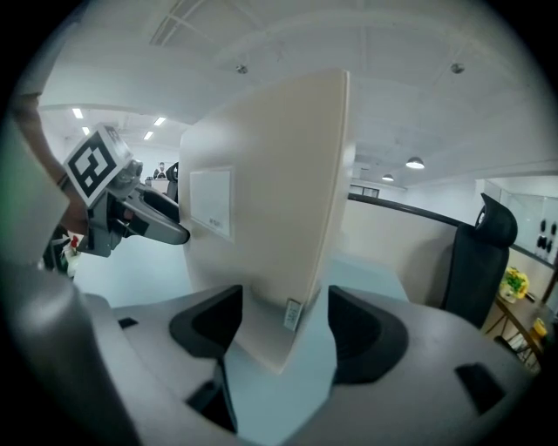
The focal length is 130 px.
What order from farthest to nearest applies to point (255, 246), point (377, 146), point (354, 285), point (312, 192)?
point (377, 146) > point (354, 285) > point (255, 246) > point (312, 192)

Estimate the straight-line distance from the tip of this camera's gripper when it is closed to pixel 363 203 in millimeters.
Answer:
541

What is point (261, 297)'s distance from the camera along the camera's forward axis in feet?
0.29

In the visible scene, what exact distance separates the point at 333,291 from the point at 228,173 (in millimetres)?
113

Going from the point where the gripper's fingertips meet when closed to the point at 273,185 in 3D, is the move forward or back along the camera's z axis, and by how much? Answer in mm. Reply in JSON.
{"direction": "back", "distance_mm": 33}

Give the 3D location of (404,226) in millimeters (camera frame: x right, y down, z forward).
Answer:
(507, 27, 441)

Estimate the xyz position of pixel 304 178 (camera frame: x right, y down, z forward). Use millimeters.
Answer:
(10, -21, 64)

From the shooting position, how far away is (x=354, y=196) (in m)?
0.54

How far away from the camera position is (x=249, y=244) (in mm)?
90

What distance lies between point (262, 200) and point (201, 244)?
8.9 centimetres

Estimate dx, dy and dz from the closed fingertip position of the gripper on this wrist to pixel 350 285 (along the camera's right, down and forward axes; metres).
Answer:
(0.209, 0.149, 0.254)

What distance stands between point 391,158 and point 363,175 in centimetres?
164.2

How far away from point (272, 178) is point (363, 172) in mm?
7176

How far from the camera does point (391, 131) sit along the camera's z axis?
2.82 meters

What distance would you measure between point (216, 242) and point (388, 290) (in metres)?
0.51

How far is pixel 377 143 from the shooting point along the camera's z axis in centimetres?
377.4

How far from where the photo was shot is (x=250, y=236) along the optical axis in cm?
8.9

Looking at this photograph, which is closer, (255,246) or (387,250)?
(255,246)

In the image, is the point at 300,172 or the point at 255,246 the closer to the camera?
the point at 300,172

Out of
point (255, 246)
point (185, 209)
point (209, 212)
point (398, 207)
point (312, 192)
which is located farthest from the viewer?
point (398, 207)

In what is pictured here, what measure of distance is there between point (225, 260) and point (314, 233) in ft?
0.27

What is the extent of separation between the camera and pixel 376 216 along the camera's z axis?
49.3cm

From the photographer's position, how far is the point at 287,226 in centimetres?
7.2

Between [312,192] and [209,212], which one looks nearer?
[312,192]

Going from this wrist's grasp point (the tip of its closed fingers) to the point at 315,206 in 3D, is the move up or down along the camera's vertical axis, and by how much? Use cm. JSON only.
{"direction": "up", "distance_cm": 6.0}

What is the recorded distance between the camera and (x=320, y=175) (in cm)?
6.0

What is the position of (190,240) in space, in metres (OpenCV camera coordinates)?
(-0.108, 0.023, 0.130)
